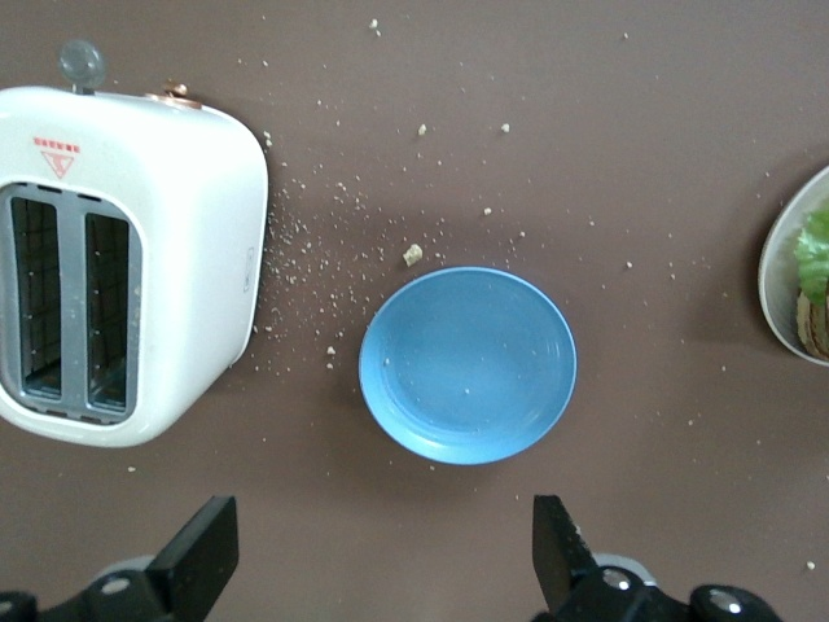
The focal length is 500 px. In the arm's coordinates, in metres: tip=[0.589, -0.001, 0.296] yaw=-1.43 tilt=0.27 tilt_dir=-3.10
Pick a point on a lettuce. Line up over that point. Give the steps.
Lettuce: pixel (807, 266)
Spot straight below the gripper: (415, 265)
Gap right in the picture ≈ 0.327 m
Gap up in the picture ≈ 0.005 m
Picture right, in the arm's axes = (cos(yaw), sin(yaw)) = (cos(-1.43), sin(-1.43)) = (0.140, -0.990)
Picture up, in the arm's axes = (-sin(yaw), cos(yaw)) = (0.990, 0.140)
Move = gap right × picture right + gap up × picture up = 0.327 × (0.140, -0.990) + 0.005 × (0.990, 0.140) = (0.051, -0.323) m
New position = tip + move = (0.589, -0.001) + (0.051, -0.323) = (0.640, -0.324) m
Distance to move = √(0.051² + (-0.323)²) = 0.327 m
Already lined up (within 0.02 m)? 0.327 ≥ 0.02, so no
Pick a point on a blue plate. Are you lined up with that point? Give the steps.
Blue plate: pixel (468, 355)
Spot straight below the gripper: (415, 265)
Gap right in the picture ≈ 0.048 m
Gap up in the picture ≈ -0.086 m
Picture right, in the arm's axes = (cos(yaw), sin(yaw)) = (cos(-1.43), sin(-1.43)) = (0.140, -0.990)
Picture up, in the arm's axes = (-sin(yaw), cos(yaw)) = (0.990, 0.140)
Move = gap right × picture right + gap up × picture up = 0.048 × (0.140, -0.990) + (-0.086) × (0.990, 0.140) = (-0.078, -0.060) m
New position = tip + move = (0.589, -0.001) + (-0.078, -0.060) = (0.511, -0.061) m
Distance to move = √((-0.078)² + (-0.060)²) = 0.098 m
Lined up (within 0.02 m)? 0.098 ≥ 0.02, so no
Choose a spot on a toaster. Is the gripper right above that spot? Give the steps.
Toaster: pixel (134, 197)
Spot straight below the gripper: (415, 265)
Gap right in the picture ≈ -0.149 m
Gap up in the picture ≈ 0.084 m
Picture right, in the arm's axes = (cos(yaw), sin(yaw)) = (cos(-1.43), sin(-1.43)) = (0.140, -0.990)
Picture up, in the arm's axes = (-sin(yaw), cos(yaw)) = (0.990, 0.140)
Move = gap right × picture right + gap up × picture up = -0.149 × (0.140, -0.990) + 0.084 × (0.990, 0.140) = (0.062, 0.159) m
New position = tip + move = (0.589, -0.001) + (0.062, 0.159) = (0.651, 0.158) m
Distance to move = √(0.062² + 0.159²) = 0.171 m
Lined up (within 0.02 m)? 0.171 ≥ 0.02, so no
